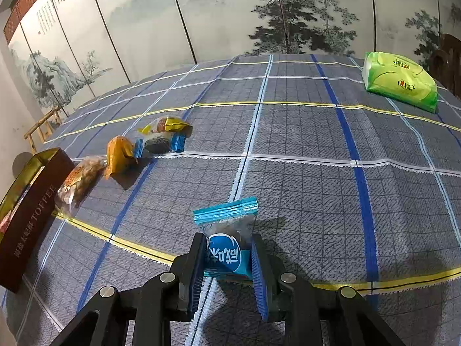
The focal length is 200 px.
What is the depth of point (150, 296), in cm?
6.5
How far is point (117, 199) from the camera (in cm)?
19.0
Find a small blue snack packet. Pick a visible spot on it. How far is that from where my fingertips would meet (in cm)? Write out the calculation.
Where the fingertips would meet: pixel (228, 242), depth ≈ 12.9 cm
Small blue snack packet: pixel (226, 224), depth ≈ 11.6 cm
Ahead = object depth - fingertip depth = 11.6 - 12.9 = -1.3 cm
Right of the fingertips ≈ -0.1 cm
Down from the fingertips ≈ -1.5 cm
Straight-line distance = √(ahead² + right² + down²) = √((-1.3)² + (-0.1)² + (-1.5)²) = 2.0 cm
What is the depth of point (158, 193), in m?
0.18
